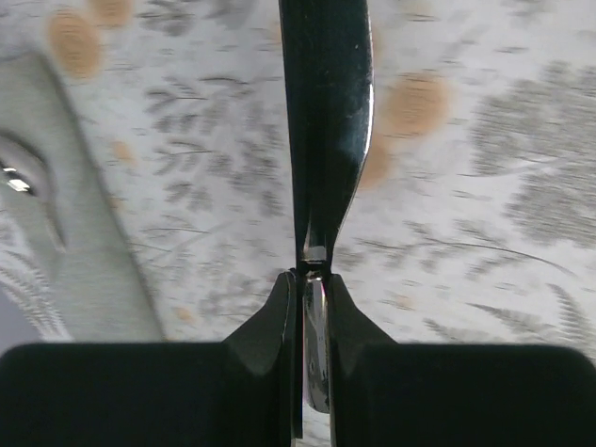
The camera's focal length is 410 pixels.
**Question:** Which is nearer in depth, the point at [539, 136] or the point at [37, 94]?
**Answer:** the point at [539, 136]

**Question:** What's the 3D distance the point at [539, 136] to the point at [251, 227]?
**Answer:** 167 mm

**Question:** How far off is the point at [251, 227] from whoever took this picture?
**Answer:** 260 mm

